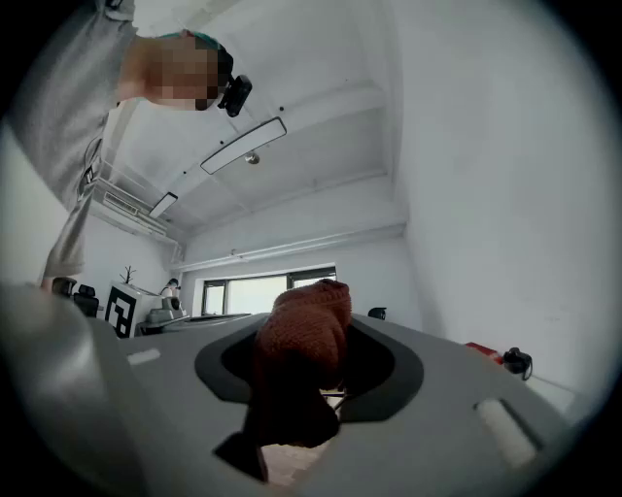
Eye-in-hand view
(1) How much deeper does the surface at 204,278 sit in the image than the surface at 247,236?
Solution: approximately 0.45 m
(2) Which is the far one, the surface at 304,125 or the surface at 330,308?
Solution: the surface at 304,125
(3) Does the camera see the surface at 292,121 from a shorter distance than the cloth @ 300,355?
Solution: no
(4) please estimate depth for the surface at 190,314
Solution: approximately 2.93 m
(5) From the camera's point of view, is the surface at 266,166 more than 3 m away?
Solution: no
